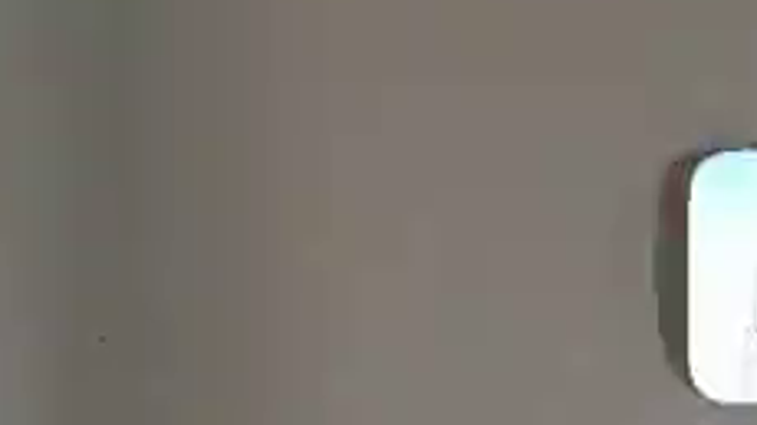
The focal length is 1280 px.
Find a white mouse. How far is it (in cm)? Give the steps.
Pixel: (752, 235)
Opposite edges: (752, 149), (752, 403)
Size in pixels = 403 - 149 = 254 px
Actual size ~ 11.4 cm
Distance from the camera = focal length * actual size / size in pixels = 1280 * 11.4 / 254 = 57.4 cm
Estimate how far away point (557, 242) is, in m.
0.584
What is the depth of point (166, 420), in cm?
59.0
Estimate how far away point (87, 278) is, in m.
0.587
